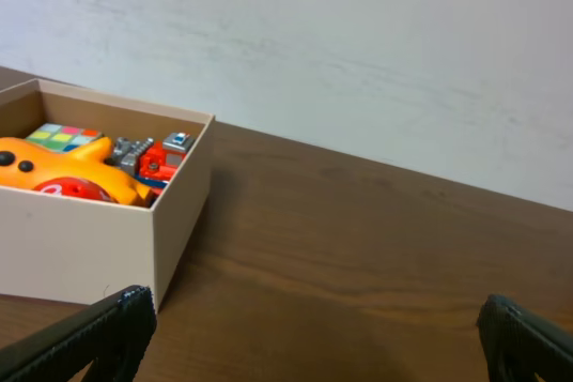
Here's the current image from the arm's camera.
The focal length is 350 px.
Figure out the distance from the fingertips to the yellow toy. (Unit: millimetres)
297

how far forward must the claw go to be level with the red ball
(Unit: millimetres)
158

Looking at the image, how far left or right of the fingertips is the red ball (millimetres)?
left 183

